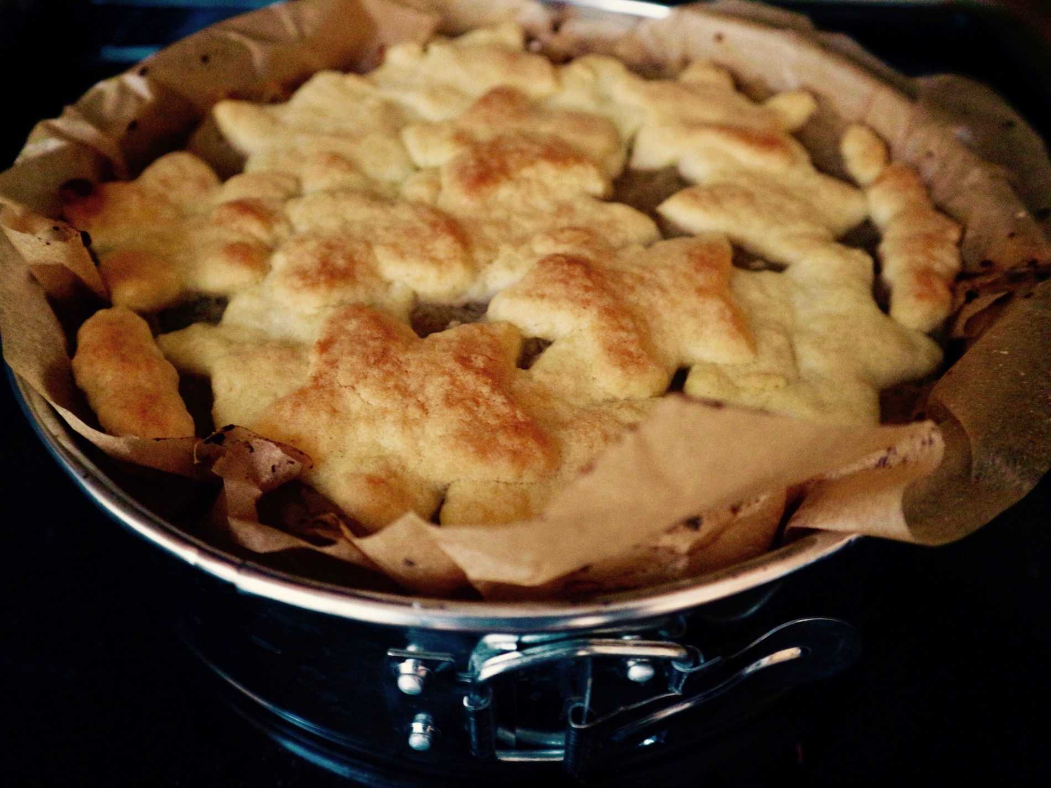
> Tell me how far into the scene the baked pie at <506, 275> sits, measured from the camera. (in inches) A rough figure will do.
16
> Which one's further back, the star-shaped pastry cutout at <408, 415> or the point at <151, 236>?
point at <151, 236>
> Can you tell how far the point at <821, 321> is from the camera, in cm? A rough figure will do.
39
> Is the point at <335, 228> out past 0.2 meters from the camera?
Yes.
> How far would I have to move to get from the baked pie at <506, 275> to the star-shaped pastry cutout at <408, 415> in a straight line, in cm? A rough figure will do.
7
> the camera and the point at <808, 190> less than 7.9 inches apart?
No.
